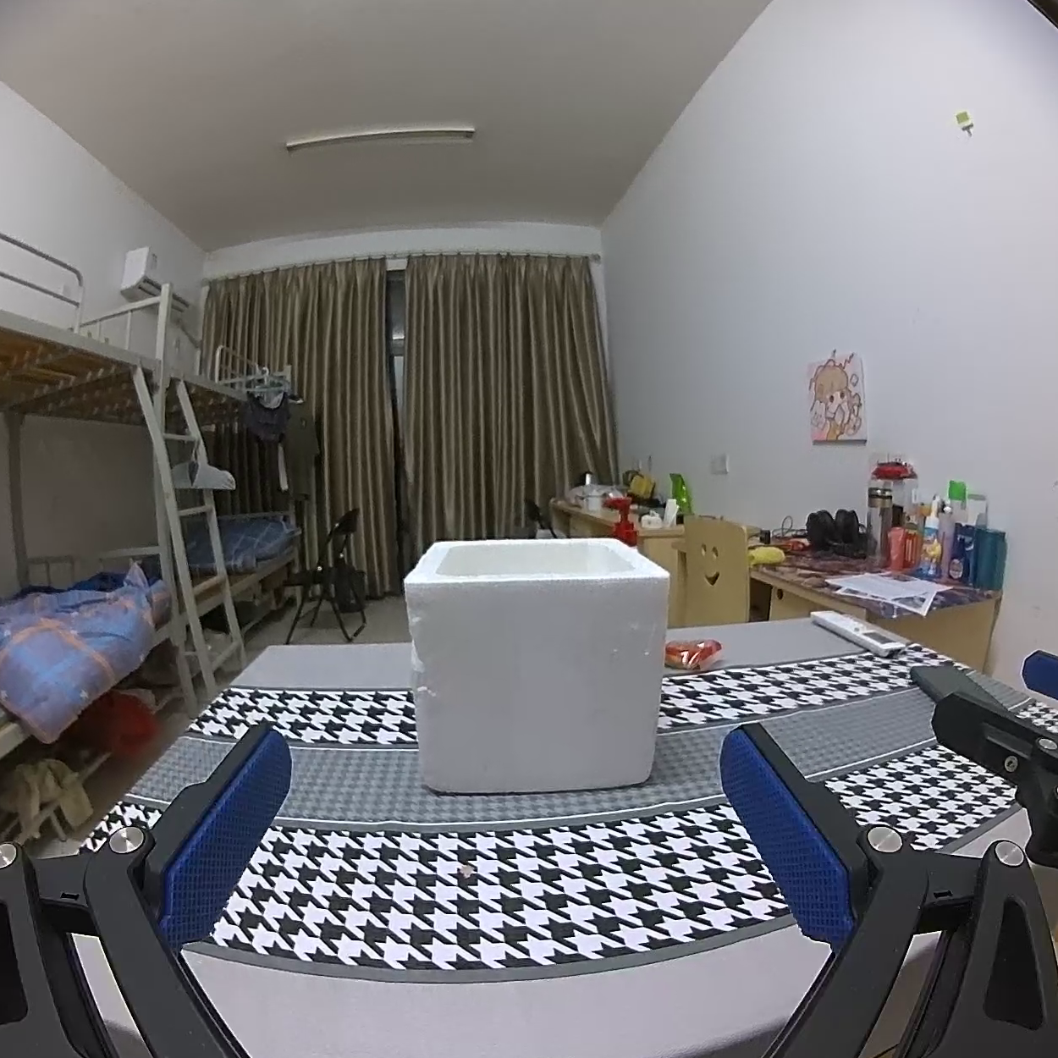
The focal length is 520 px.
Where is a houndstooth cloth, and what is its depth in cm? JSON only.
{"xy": [468, 883], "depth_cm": 26.5}
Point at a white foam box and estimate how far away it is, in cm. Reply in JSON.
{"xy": [538, 671], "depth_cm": 33.7}
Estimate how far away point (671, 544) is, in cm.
198.3
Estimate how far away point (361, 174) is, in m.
2.739
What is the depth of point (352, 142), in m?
2.245
